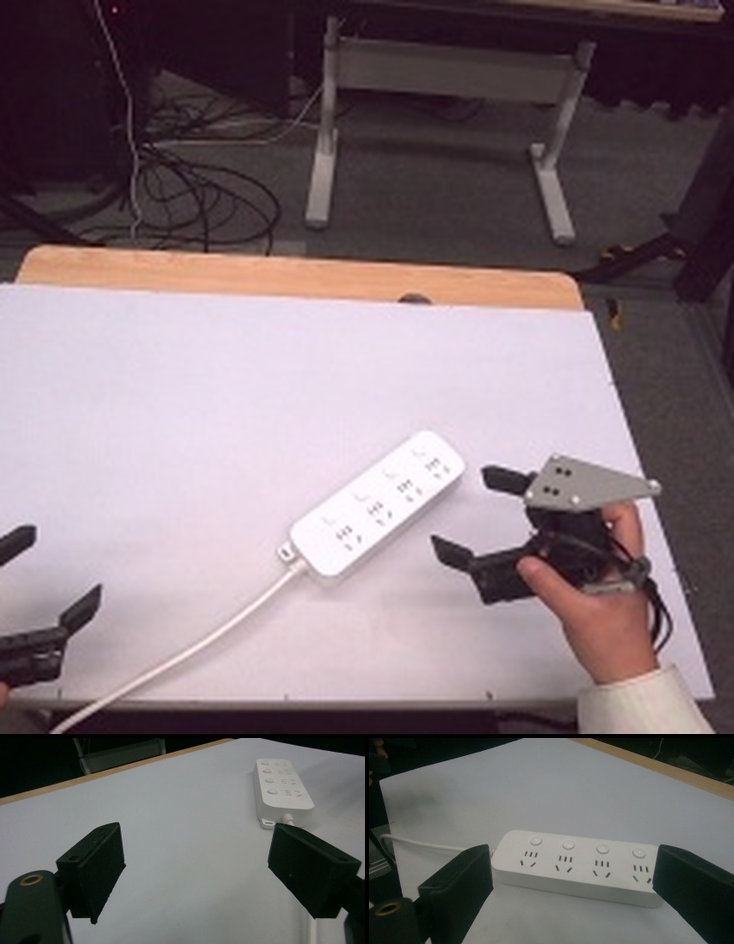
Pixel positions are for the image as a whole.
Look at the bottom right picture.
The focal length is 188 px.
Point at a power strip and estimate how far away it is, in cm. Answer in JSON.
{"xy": [574, 864], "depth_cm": 21.4}
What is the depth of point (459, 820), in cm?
32.8
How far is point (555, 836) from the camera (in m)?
0.247
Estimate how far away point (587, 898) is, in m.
0.219
